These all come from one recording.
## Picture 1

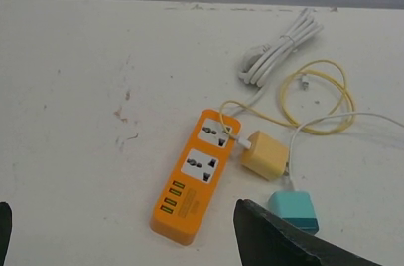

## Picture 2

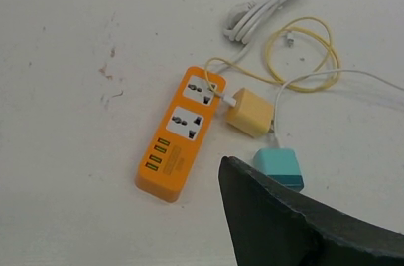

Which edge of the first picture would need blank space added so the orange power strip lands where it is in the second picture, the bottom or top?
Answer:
Bottom.
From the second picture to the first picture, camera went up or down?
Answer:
Up.
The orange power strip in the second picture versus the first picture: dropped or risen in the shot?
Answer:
Risen.
